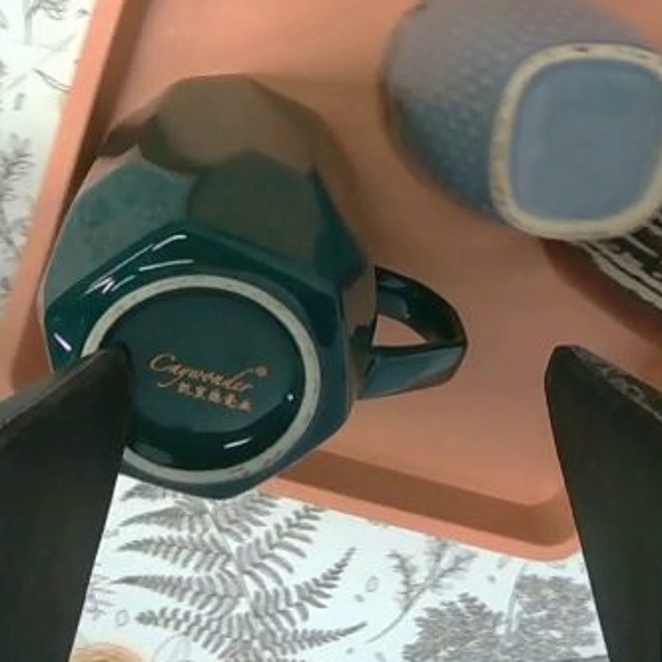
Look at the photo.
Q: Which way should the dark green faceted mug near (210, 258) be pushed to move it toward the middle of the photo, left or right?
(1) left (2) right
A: (2)
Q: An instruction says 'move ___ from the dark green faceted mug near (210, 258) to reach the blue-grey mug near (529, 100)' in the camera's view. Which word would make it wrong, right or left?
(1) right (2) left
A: (2)
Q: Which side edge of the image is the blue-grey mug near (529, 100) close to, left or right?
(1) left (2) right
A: (2)
